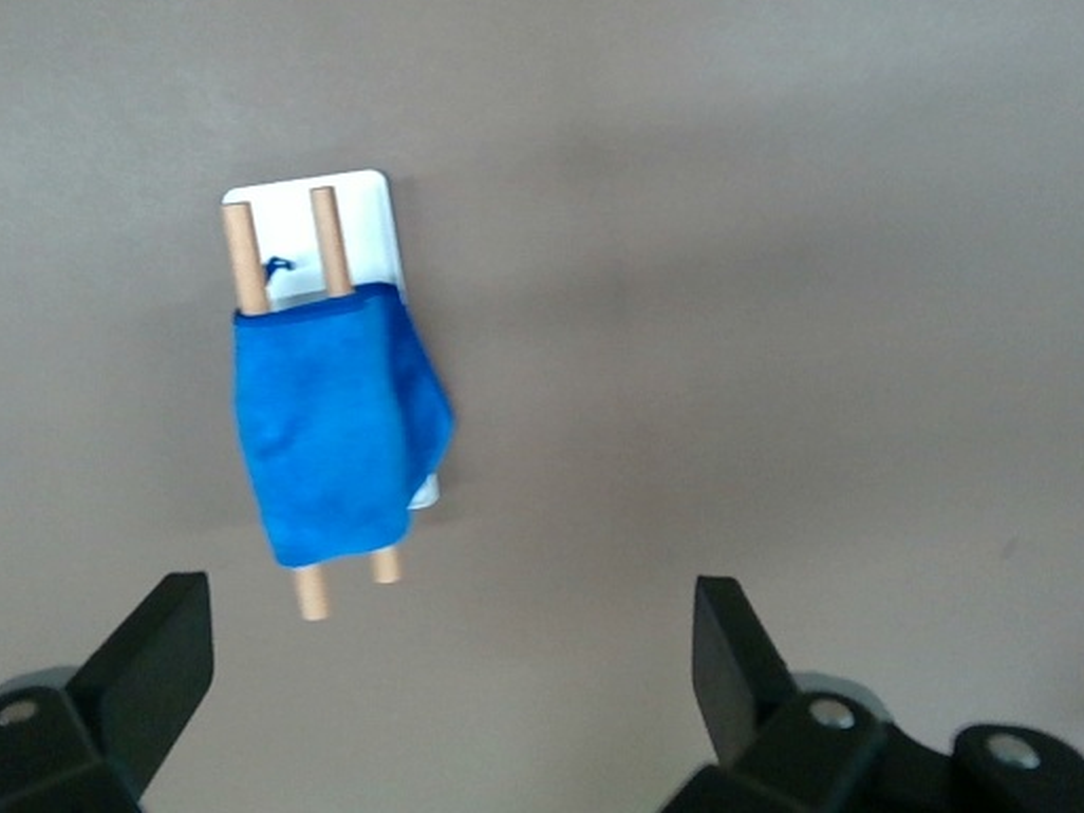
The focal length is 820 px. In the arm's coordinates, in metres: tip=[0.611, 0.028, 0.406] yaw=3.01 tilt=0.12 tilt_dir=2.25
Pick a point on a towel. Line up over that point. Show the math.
Towel: pixel (341, 402)
Spot straight below the gripper: (438, 305)
Gap right in the image ≈ -0.055 m
Gap up in the image ≈ -0.032 m
Image right, in the arm's axes = (cos(yaw), sin(yaw)) = (cos(3.01), sin(3.01)) = (-0.991, 0.131)
Image up, in the arm's axes = (-sin(yaw), cos(yaw)) = (-0.131, -0.991)
Move = gap right × image right + gap up × image up = -0.055 × (-0.991, 0.131) + (-0.032) × (-0.131, -0.991) = (0.059, 0.025) m
Goal = tip + move = (0.611, 0.028) + (0.059, 0.025) = (0.670, 0.053) m
Length of the move = √(0.059² + 0.025²) = 0.064 m
Lined up to begin with (within 0.02 m)? 0.064 ≥ 0.02, so no
